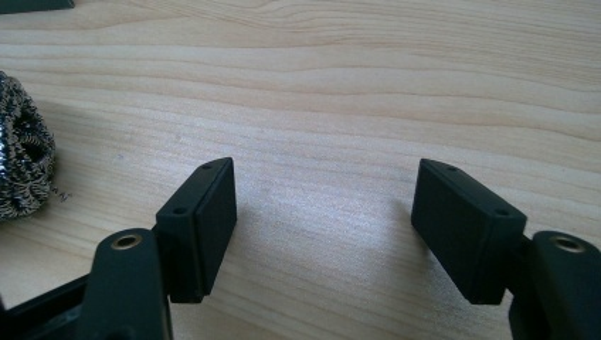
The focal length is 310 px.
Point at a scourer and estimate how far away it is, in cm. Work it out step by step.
Position in the image: (21, 170)
Opposite edges: (29, 95), (29, 214)
Size in pixels = 214 − 95 = 119 px
Real size ≈ 4.0 cm
Distance from the camera = focal length × real size ÷ size in pixels = 310 × 4.0 ÷ 119 = 10.4 cm
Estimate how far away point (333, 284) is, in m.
0.097
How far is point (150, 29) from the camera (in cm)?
15.5
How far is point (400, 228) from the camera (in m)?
0.106
